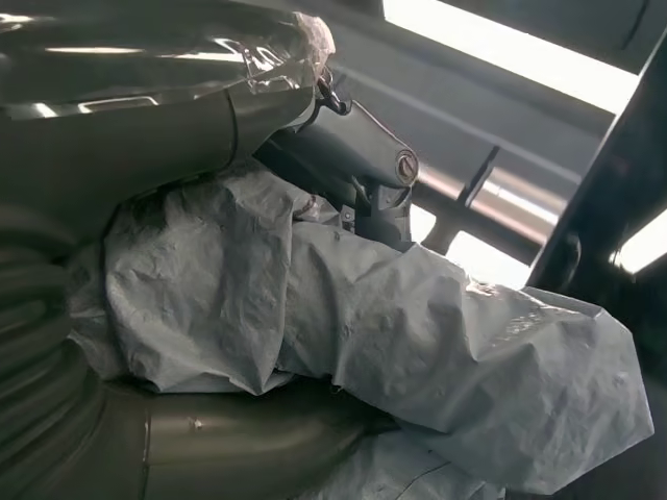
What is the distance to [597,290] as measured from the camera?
0.938 ft

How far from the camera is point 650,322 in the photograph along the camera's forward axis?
271mm

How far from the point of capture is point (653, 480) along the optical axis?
24.4 centimetres

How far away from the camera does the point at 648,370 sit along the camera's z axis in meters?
0.263

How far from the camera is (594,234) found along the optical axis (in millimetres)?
299

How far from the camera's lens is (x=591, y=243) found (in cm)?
29.7

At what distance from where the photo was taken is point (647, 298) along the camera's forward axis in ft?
0.906

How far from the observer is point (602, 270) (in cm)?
28.9

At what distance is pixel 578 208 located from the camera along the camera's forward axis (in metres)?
0.308
